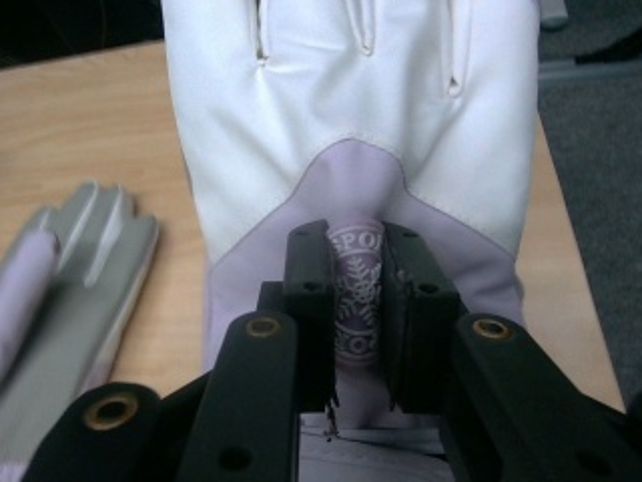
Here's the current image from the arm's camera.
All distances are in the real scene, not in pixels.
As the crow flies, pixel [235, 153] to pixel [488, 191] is 8.0 cm.
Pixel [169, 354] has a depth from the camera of 25.1 cm.
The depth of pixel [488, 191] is 13.6 cm.
